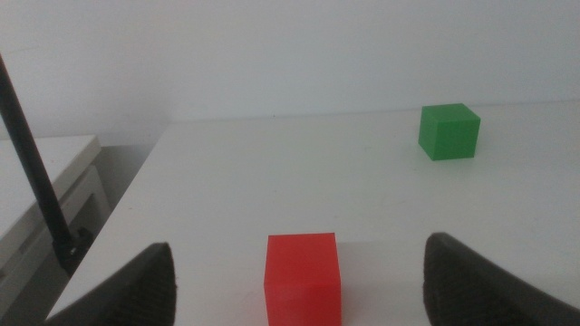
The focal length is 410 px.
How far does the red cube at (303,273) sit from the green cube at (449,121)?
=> Straight line: 297 millimeters.
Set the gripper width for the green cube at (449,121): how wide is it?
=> roughly 71 millimeters
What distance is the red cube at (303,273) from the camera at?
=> The camera is 266 millimeters from the red cube at (303,273).
